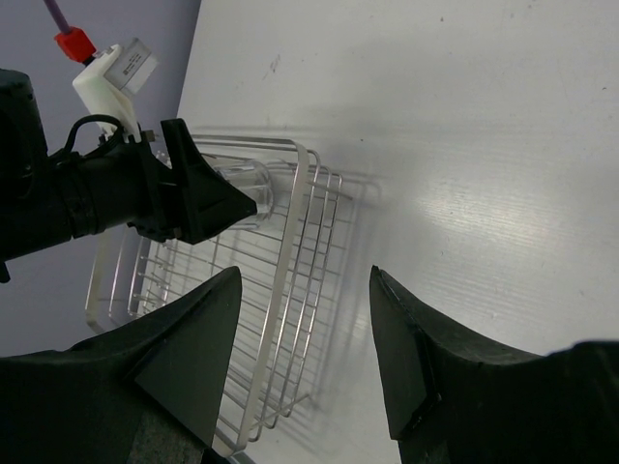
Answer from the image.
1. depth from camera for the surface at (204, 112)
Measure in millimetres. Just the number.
645
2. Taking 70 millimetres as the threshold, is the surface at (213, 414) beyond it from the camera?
yes
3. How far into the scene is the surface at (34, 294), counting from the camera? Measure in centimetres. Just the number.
62.0
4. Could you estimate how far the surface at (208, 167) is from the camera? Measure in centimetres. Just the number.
31.8
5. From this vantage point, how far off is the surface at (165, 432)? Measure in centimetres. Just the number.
8.0
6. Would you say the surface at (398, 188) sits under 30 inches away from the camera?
yes
